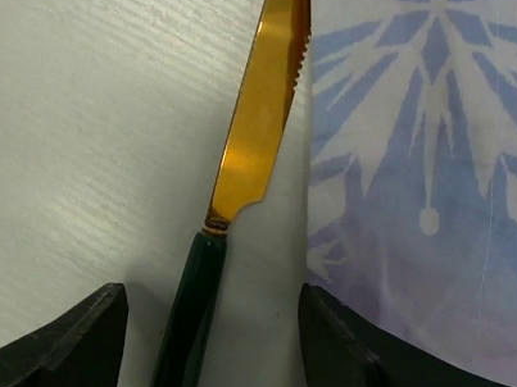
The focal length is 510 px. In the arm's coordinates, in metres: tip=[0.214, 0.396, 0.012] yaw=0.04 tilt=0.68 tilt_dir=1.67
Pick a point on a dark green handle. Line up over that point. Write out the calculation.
Dark green handle: pixel (185, 355)
Spot straight below the gripper: (211, 295)
Gap right in the image ≈ -0.008 m
Gap up in the image ≈ -0.020 m
Image right, in the arm's axes = (cos(yaw), sin(yaw)) = (cos(0.04), sin(0.04)) = (0.999, 0.040)
Image up, in the arm's axes = (-sin(yaw), cos(yaw)) = (-0.040, 0.999)
Move = gap right × image right + gap up × image up = -0.008 × (0.999, 0.040) + (-0.020) × (-0.040, 0.999) = (-0.007, -0.020) m
Target = tip + move = (0.214, 0.396) + (-0.007, -0.020) = (0.207, 0.376) m
Length of the move = √((-0.007)² + (-0.020)²) = 0.021 m
Lined up to begin with (within 0.02 m)? 0.021 ≥ 0.02, so no
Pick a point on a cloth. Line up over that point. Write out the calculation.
Cloth: pixel (447, 113)
Spot straight below the gripper: (211, 295)
Gap right in the image ≈ 0.065 m
Gap up in the image ≈ 0.051 m
Image right, in the arm's axes = (cos(yaw), sin(yaw)) = (cos(0.04), sin(0.04)) = (0.999, 0.040)
Image up, in the arm's axes = (-sin(yaw), cos(yaw)) = (-0.040, 0.999)
Move = gap right × image right + gap up × image up = 0.065 × (0.999, 0.040) + 0.051 × (-0.040, 0.999) = (0.063, 0.054) m
Target = tip + move = (0.214, 0.396) + (0.063, 0.054) = (0.277, 0.450) m
Length of the move = √(0.063² + 0.054²) = 0.083 m
Lined up to begin with (within 0.02 m)? 0.083 ≥ 0.02, so no
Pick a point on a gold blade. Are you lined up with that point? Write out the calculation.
Gold blade: pixel (259, 113)
Spot straight below the gripper: (211, 295)
Gap right in the image ≈ 0.014 m
Gap up in the image ≈ 0.052 m
Image right, in the arm's axes = (cos(yaw), sin(yaw)) = (cos(0.04), sin(0.04)) = (0.999, 0.040)
Image up, in the arm's axes = (-sin(yaw), cos(yaw)) = (-0.040, 0.999)
Move = gap right × image right + gap up × image up = 0.014 × (0.999, 0.040) + 0.052 × (-0.040, 0.999) = (0.012, 0.053) m
Target = tip + move = (0.214, 0.396) + (0.012, 0.053) = (0.226, 0.449) m
Length of the move = √(0.012² + 0.053²) = 0.054 m
Lined up (within 0.02 m)? 0.054 ≥ 0.02, so no
